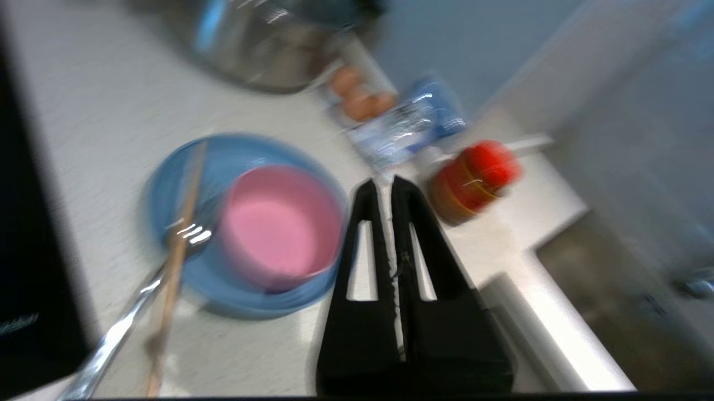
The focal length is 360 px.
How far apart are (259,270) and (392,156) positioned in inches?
10.59

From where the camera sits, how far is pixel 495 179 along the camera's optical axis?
18.07 inches

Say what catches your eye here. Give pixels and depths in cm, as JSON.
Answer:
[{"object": "wooden chopstick", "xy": [182, 245], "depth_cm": 29.9}, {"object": "plate", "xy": [167, 184], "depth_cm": 31.8}, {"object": "silver fork", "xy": [139, 298], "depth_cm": 28.1}, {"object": "bowl", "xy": [276, 223], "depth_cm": 34.0}, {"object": "red-lidded jar", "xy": [474, 177], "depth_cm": 46.9}]

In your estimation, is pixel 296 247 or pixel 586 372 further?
pixel 586 372

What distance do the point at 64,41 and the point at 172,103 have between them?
12.2cm

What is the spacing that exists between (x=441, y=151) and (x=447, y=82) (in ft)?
0.318

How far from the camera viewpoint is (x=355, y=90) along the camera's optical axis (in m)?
0.522

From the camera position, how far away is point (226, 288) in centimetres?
29.8

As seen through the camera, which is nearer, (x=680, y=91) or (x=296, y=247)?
(x=296, y=247)

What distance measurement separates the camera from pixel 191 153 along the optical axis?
33.8 cm

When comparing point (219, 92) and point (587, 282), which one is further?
point (587, 282)

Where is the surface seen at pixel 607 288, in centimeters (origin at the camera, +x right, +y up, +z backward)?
(61.4, -20.0, -86.2)

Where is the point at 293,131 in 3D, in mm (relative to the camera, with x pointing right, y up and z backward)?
(-81, 99, -481)

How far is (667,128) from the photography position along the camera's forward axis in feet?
2.659

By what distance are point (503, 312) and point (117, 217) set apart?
503 millimetres

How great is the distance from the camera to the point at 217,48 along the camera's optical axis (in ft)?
1.441

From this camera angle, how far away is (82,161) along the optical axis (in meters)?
0.318

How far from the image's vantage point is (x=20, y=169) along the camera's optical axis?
289 millimetres
